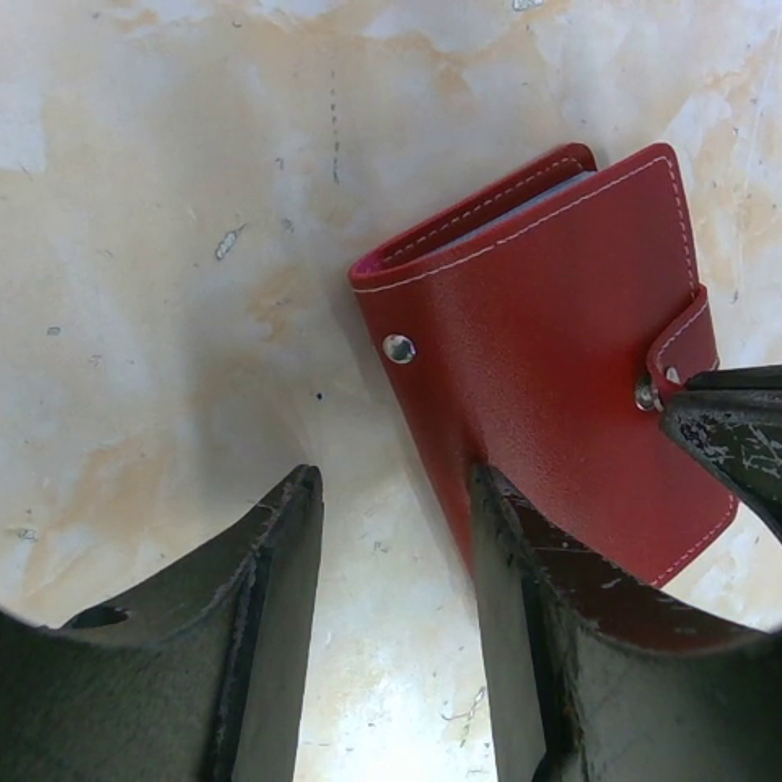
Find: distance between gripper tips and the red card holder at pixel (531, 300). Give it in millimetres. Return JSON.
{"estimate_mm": 48}
